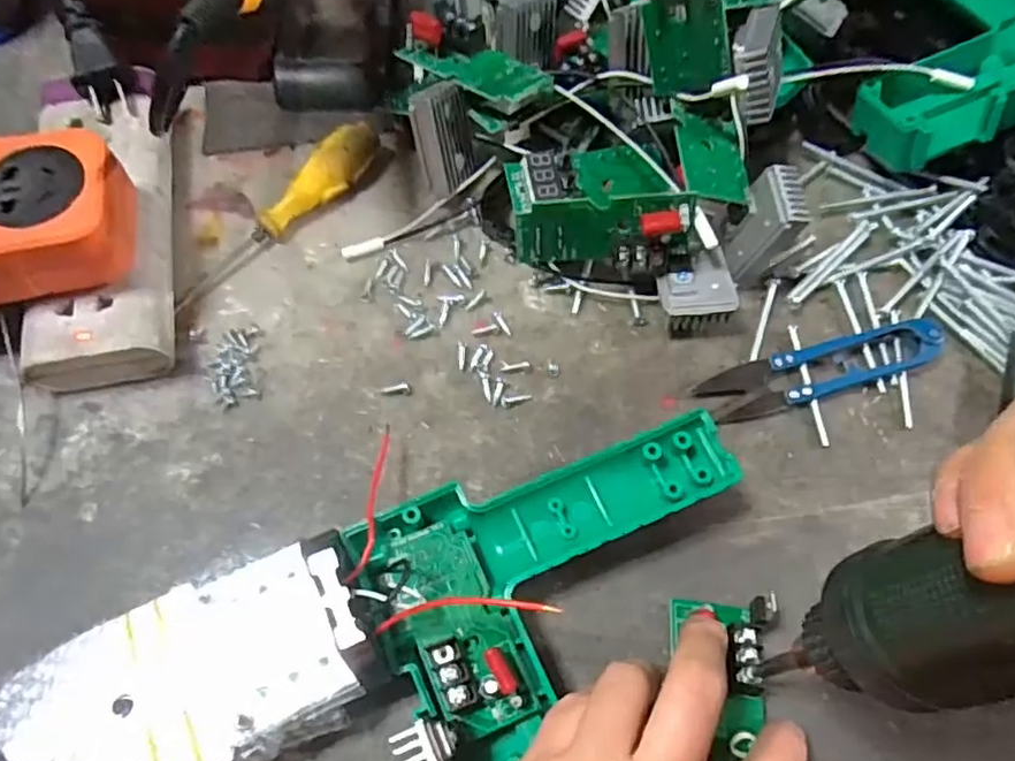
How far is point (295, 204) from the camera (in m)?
0.326
